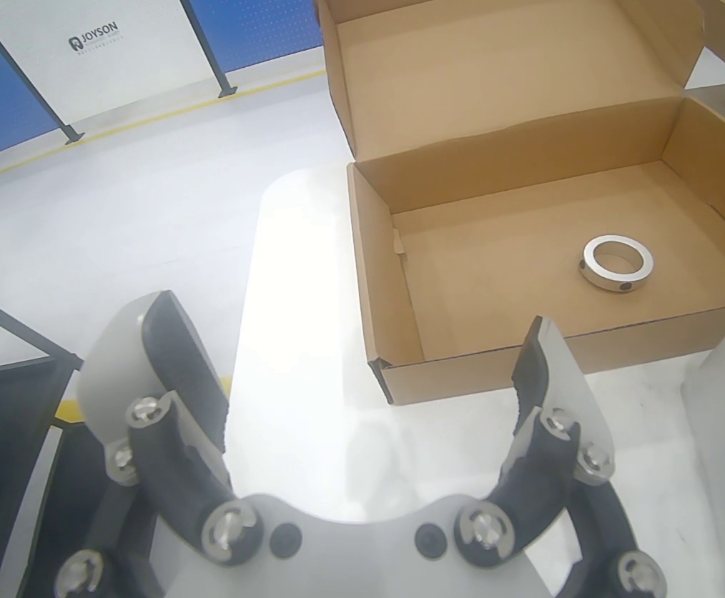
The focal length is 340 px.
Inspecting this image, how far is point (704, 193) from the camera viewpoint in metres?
0.295

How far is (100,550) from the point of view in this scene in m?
0.060

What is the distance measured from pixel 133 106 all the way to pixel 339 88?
340.0 centimetres

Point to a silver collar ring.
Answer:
(613, 261)

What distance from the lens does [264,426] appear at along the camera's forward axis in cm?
25.9

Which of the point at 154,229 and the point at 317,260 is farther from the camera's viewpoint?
the point at 154,229

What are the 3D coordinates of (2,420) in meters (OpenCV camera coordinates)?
(-0.745, 0.250, 0.643)

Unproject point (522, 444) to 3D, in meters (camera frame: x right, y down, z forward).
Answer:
(0.038, 0.034, 0.080)

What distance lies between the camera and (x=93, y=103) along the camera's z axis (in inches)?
107.72

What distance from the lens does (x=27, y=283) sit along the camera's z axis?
172.2 centimetres

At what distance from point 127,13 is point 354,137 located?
3075 mm

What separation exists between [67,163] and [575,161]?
3.541 metres

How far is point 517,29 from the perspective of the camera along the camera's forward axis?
347 mm

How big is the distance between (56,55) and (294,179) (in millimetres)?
3389

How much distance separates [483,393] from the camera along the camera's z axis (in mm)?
241

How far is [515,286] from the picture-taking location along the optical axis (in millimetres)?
285

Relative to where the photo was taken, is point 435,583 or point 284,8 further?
point 284,8

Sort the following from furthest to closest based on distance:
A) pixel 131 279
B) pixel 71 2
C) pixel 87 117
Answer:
pixel 87 117
pixel 71 2
pixel 131 279
